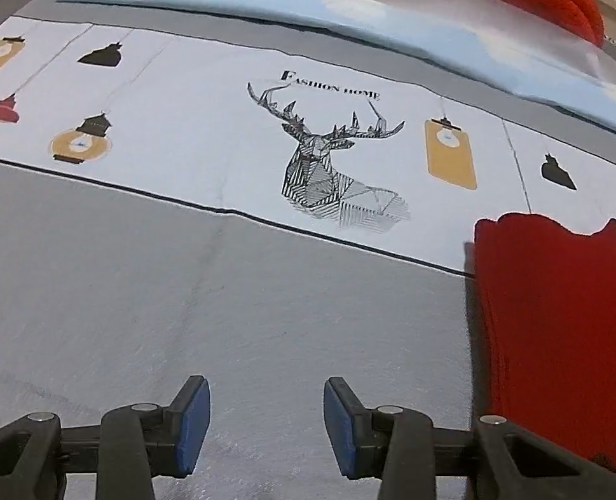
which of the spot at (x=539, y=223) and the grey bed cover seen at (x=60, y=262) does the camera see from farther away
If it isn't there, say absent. the spot at (x=539, y=223)
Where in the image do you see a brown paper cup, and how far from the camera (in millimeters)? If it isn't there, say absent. absent
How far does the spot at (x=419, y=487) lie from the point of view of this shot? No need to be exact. 70 millimeters
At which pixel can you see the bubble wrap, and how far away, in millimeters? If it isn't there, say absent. absent
